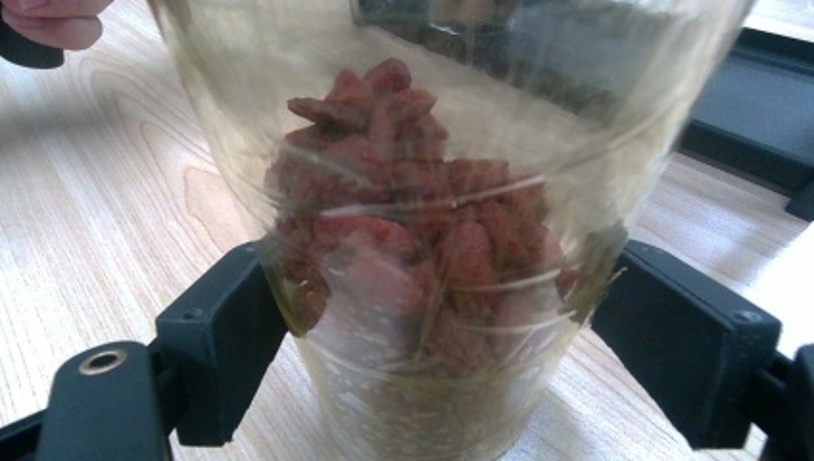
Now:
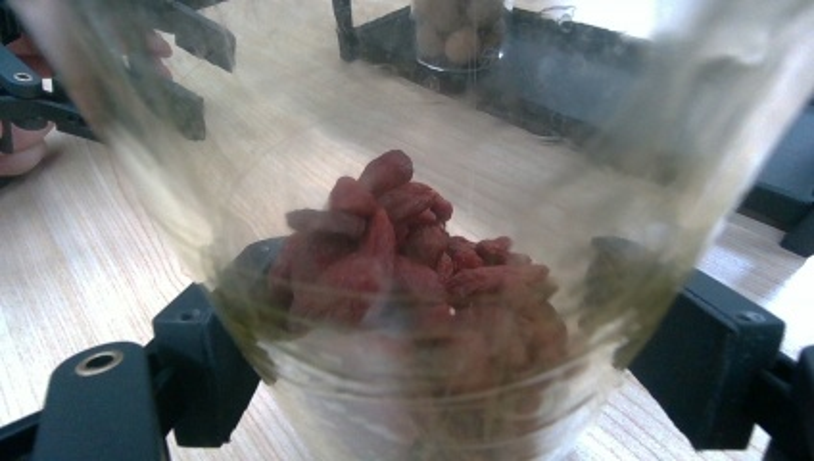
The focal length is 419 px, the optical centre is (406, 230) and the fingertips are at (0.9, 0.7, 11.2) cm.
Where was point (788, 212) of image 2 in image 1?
[792, 177]
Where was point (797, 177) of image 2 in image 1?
[804, 142]
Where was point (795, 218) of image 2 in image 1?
[800, 183]
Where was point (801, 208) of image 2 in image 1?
[807, 173]
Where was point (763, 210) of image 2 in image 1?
[768, 175]
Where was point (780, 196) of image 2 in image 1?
[786, 162]
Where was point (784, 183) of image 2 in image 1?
[790, 148]
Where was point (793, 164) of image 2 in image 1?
[801, 131]
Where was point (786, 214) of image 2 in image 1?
[790, 179]
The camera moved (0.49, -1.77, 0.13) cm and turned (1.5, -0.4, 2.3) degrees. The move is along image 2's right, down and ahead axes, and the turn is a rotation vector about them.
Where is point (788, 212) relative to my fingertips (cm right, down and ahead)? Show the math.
Same point in image 1: (792, 177)
Lens distortion: small
With the camera's turn undone = (792, 177) rotated by (-1.5, 0.4, -2.3) degrees = (794, 172)
Disparity in y = 172 − 212 = -40 px
Pixels from centre = 172 − 230 = -58 px
Depth = (focal length × move down − pixels from centre × move ahead) ÷ disparity = (419 × (-1.77) − (-58) × 0.13) ÷ (-40) = (-741.63 − (-7.54)) ÷ (-40) = -734.09 ÷ (-40) = 18.4 cm
Right of the camera = (x − centre x) × depth ÷ focal length = (788 − 406) × 18.4 ÷ 419 = 16.8 cm
Down from the camera = (y − centre y) × depth ÷ focal length = (212 − 230) × 18.4 ÷ 419 = -0.8 cm
Offset = (right, down, depth) − fingertips = (16.8, -0.8, 18.4) − (0.9, 0.7, 11.2) = (15.9, -1.5, 7.2) cm
Between the fingers? no
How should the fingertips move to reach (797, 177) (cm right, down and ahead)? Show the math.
Same point in image 1: (804, 142)
Lens distortion: small
With the camera's turn undone = (804, 142) rotated by (-1.5, 0.4, -2.3) degrees = (804, 137)
Disparity in y = 137 − 177 = -40 px
Pixels from centre = 137 − 230 = -93 px
Depth = (focal length × move down − pixels from centre × move ahead) ÷ disparity = (419 × (-1.77) − (-93) × 0.13) ÷ (-40) = (-741.63 − (-12.09)) ÷ (-40) = -729.54 ÷ (-40) = 18.2 cm
Right of the camera ≈ 17.2 cm
Down from the camera ≈ -2.3 cm
Offset = (right, down, depth) − fingertips = (17.2, -2.3, 18.2) − (0.9, 0.7, 11.2) = (16.3, -3.0, 7.0) cm
Between the fingers? no
